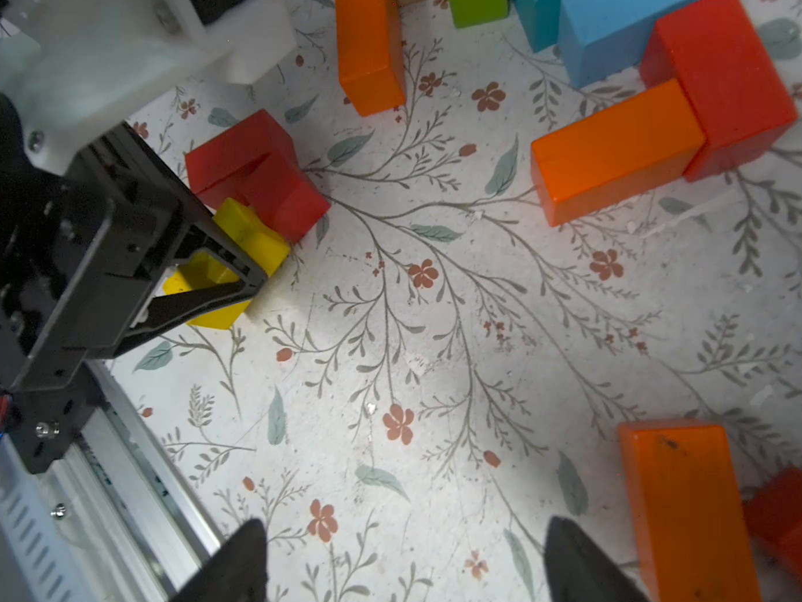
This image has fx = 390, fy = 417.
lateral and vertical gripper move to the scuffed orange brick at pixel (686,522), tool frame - right by 9.5 cm / down by 3.1 cm
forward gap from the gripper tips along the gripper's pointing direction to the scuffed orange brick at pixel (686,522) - 3.0 cm
